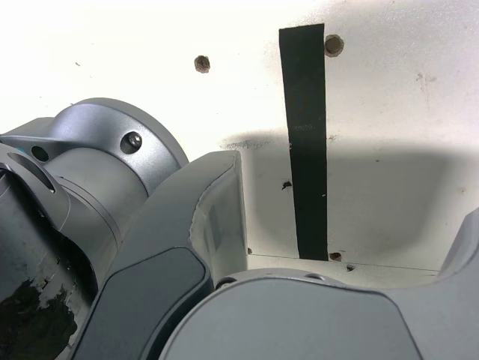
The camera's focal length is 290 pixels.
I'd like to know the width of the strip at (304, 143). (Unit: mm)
roughly 19 mm
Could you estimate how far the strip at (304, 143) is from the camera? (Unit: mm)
roughly 160 mm
